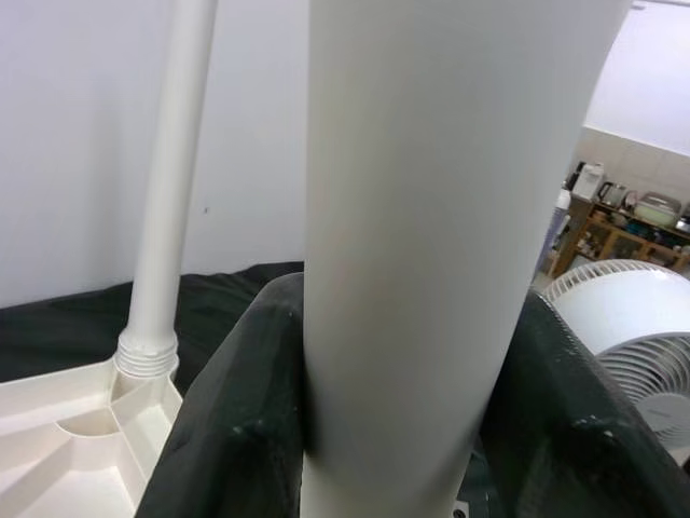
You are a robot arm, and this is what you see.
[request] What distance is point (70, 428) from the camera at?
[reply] approx. 0.360 m
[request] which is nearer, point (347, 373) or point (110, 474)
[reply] point (347, 373)
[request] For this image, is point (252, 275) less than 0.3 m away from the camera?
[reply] nope
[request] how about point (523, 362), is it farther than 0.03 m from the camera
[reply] yep
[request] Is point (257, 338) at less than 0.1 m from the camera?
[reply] yep
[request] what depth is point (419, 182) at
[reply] approx. 0.053 m
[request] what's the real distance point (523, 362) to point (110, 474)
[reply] approx. 0.386 m
